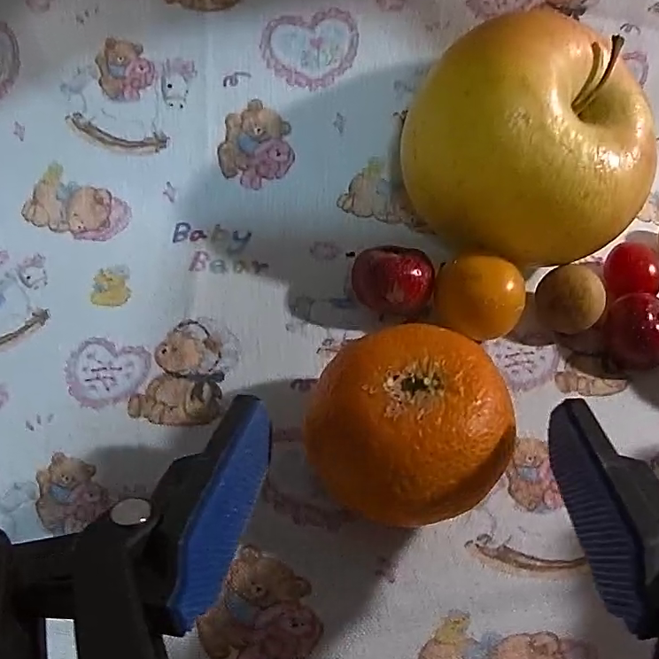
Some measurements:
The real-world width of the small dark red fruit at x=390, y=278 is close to 25 millimetres.
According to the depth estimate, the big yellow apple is 148 millimetres from the camera.
